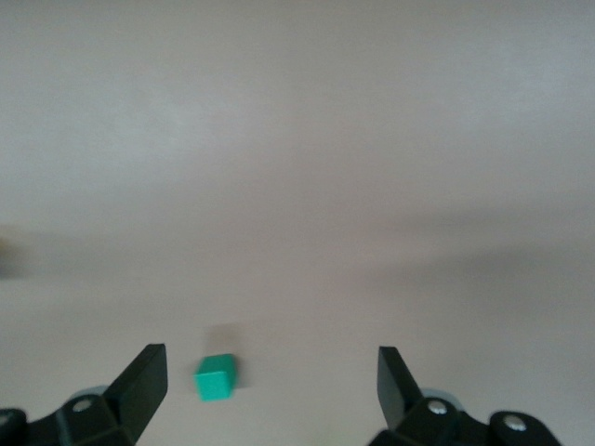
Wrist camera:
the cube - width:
0.062 m
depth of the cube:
0.553 m
